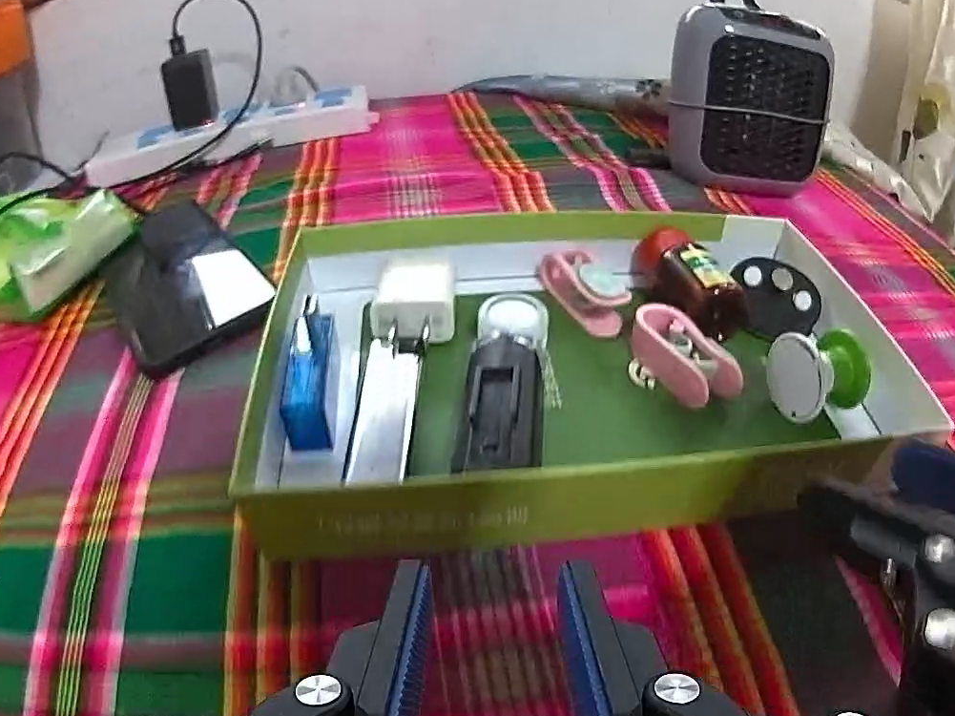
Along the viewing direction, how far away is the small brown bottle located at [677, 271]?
The small brown bottle located at [677, 271] sits about 23.2 cm away.
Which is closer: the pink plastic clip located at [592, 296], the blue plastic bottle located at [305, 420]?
The nearer one is the blue plastic bottle.
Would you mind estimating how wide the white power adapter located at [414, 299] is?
The white power adapter located at [414, 299]: about 3.1 cm.
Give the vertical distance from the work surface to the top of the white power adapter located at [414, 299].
It reaches 2.5 cm.
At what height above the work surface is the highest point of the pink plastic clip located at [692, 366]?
Its top is 2.0 cm up.
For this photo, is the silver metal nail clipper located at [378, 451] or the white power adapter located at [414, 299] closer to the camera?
The silver metal nail clipper is the nearer one.
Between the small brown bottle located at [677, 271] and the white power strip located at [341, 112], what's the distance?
It comes to 33.0 cm.
